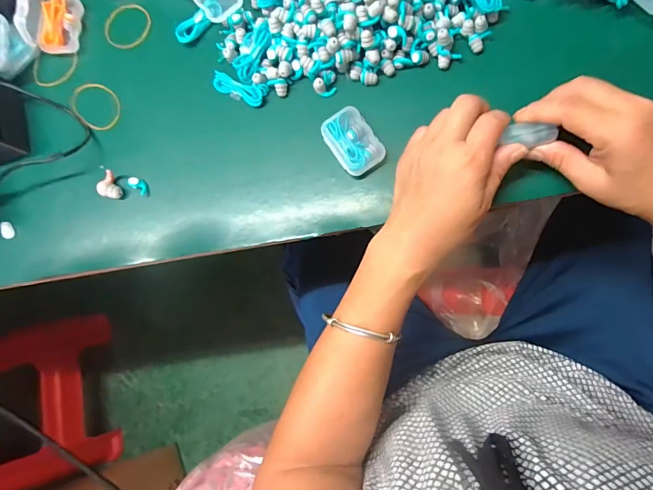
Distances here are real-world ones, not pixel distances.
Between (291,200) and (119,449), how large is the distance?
43.76 inches

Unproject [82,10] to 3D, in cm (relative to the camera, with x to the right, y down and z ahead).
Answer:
(-23.3, -22.7, 40.3)

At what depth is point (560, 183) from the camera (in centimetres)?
29.0

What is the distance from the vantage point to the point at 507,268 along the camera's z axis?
1.773ft

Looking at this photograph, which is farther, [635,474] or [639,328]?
[639,328]

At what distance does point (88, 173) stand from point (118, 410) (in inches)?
37.48

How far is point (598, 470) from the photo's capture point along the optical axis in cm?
23.3

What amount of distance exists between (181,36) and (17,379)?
921mm

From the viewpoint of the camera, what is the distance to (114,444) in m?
1.114

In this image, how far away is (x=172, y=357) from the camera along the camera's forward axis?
1150 mm

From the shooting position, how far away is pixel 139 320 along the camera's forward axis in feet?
3.708

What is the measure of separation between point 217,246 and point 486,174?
227 mm

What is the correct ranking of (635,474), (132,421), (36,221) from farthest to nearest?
1. (132,421)
2. (36,221)
3. (635,474)

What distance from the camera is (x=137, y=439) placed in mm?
1103

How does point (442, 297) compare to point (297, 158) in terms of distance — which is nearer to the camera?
point (297, 158)

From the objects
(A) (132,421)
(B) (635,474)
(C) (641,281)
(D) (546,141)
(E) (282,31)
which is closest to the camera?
(B) (635,474)

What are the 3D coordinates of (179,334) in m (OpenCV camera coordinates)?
(-0.411, 0.252, 1.155)

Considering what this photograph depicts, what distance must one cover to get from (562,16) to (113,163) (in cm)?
42.3

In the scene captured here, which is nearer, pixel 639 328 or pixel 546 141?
pixel 546 141

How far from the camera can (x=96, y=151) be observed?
0.383m

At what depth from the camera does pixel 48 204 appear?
1.275ft

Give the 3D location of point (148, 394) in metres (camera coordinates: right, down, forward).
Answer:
(-0.483, 0.409, 1.128)

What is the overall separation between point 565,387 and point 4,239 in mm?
538
